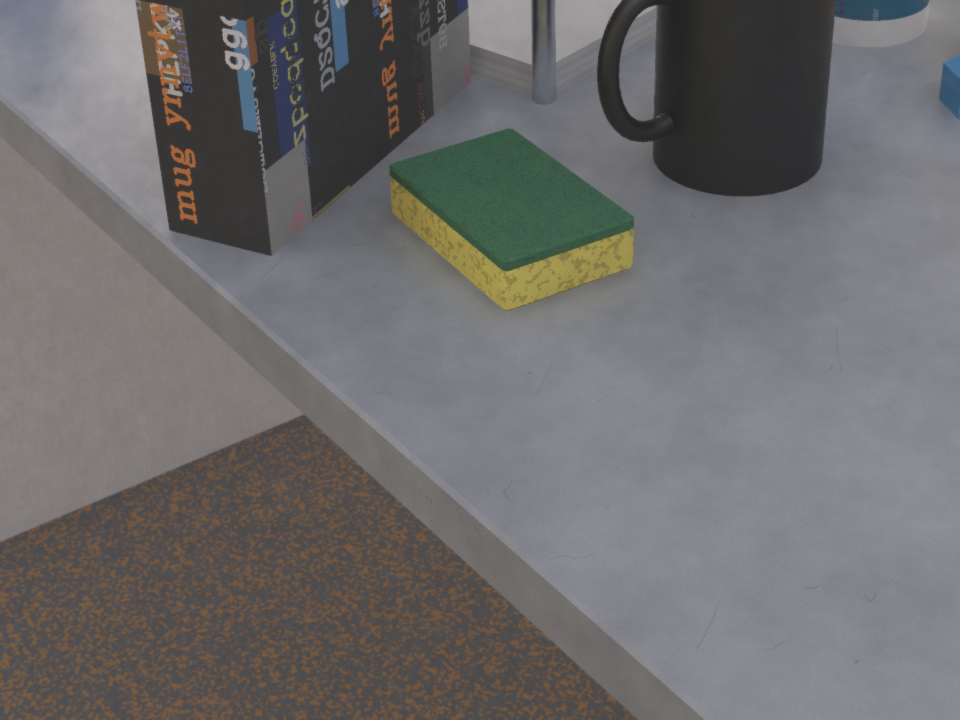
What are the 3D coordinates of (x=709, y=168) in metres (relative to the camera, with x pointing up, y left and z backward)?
(0.088, -0.105, -0.822)

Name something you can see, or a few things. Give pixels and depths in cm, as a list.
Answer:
- mug (729,91): 79.7 cm

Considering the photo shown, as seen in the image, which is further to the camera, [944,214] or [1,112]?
[1,112]

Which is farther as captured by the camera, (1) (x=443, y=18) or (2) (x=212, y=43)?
(1) (x=443, y=18)

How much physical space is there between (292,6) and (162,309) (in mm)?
1040

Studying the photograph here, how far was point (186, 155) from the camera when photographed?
0.79 meters

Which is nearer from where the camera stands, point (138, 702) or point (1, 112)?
point (1, 112)

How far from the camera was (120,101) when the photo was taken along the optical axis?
36.53 inches

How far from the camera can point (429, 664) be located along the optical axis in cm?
161.8

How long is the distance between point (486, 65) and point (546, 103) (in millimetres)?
44

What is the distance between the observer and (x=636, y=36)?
95.9 cm

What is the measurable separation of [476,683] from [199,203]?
34.82 inches

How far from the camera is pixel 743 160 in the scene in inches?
32.08

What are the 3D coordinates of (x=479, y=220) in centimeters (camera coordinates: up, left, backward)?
(5.9, 0.0, -76.2)

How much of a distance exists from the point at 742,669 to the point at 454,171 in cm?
30.7

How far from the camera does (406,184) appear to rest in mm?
795

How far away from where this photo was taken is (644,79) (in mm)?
930

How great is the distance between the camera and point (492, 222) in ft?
2.50
